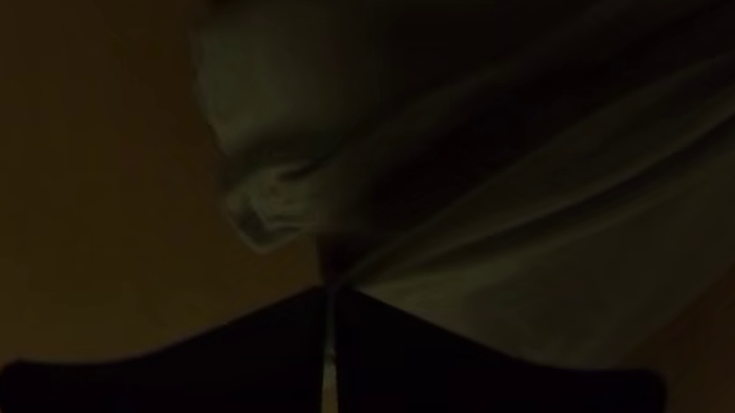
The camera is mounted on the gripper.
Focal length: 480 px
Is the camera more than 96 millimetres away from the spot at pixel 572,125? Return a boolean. true
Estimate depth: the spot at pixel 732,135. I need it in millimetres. 182 millimetres
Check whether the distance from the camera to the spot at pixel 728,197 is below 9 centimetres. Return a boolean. false
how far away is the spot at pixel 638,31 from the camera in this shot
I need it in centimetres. 18 centimetres
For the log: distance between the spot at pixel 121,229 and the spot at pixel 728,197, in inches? 12 inches
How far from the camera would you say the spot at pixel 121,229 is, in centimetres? 22 centimetres
